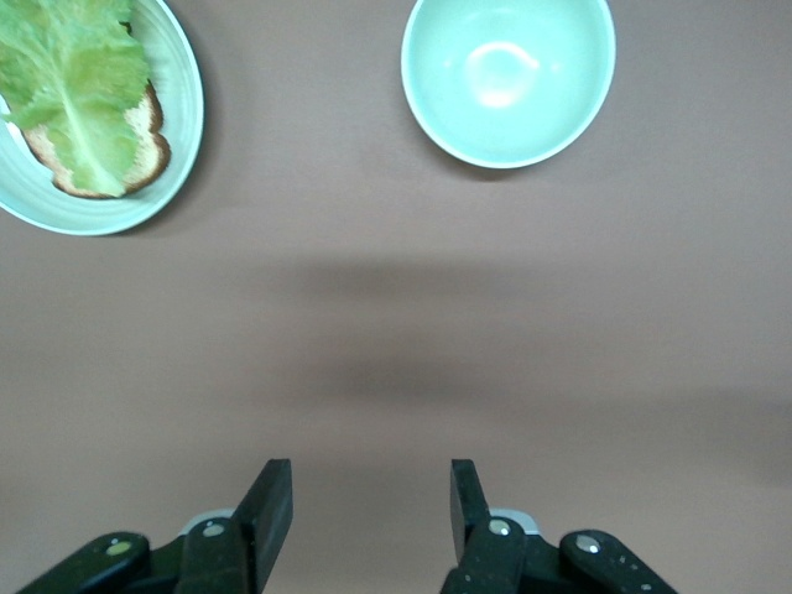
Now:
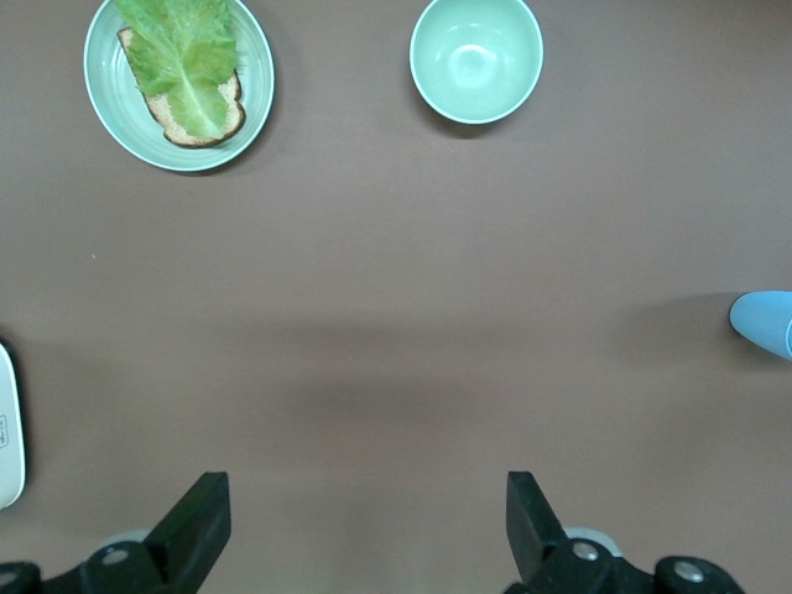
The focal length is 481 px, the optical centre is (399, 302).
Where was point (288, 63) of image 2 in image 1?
[229, 75]
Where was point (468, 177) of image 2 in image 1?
[492, 237]
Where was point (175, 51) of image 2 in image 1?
[51, 62]
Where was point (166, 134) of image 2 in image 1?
[57, 181]
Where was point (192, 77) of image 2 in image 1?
[80, 101]
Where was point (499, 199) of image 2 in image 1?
[537, 269]
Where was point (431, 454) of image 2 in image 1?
out of view
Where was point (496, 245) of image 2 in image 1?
[532, 332]
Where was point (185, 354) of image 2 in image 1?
[109, 467]
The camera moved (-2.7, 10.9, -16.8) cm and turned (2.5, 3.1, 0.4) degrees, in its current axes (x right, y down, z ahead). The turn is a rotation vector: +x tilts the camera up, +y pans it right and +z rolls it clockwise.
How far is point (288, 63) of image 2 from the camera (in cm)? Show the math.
Same point in image 1: (229, 75)
Lens distortion: small
Corrected for the turn = (229, 75) rotated by (-2.5, -3.1, -0.4) degrees = (201, 97)
Shift in x = 201 − 288 = -87 px
Pixels from centre = 201 − 399 = -198 px
Depth = (focal length × move right − pixels from centre × move ahead) ÷ shift = (481 × (-2.7) − (-198) × (-16.8)) ÷ (-87) = (-1298.7 − 3326.4) ÷ (-87) = -4625.1 ÷ (-87) = 53.2 cm
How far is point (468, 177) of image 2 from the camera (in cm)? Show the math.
Same point in image 1: (492, 237)
Lens distortion: small
Corrected for the turn = (492, 237) rotated by (-2.5, -3.1, -0.4) degrees = (464, 258)
Shift in y = 258 − 177 = 81 px
Pixels from centre = 258 − 302 = -44 px
Depth = (focal length × move down − pixels from centre × move ahead) ÷ shift = (481 × 10.9 − (-44) × (-16.8)) ÷ 81 = (5242.9 − 739.2) ÷ 81 = 4503.7 ÷ 81 = 55.6 cm
